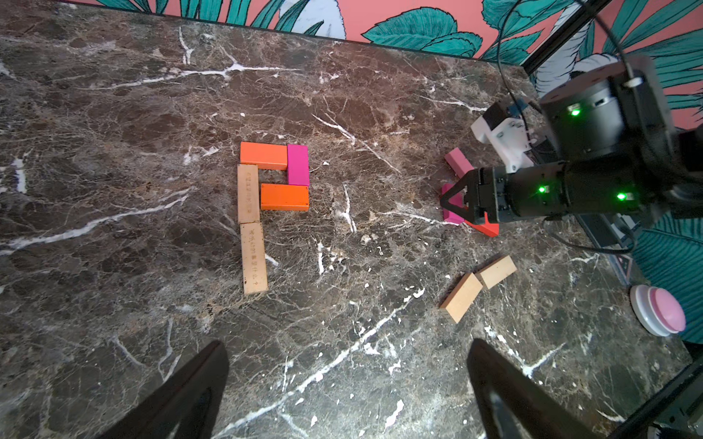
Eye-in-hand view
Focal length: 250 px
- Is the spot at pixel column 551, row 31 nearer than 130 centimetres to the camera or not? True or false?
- True.
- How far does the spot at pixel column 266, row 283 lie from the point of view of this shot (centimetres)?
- 27.4 centimetres.
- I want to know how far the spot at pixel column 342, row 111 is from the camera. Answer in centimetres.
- 42.1 centimetres.
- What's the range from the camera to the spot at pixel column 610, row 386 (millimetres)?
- 391 millimetres.
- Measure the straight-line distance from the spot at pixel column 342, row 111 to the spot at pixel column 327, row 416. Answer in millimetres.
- 398 millimetres.
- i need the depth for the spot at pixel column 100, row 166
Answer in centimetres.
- 27.7 centimetres.
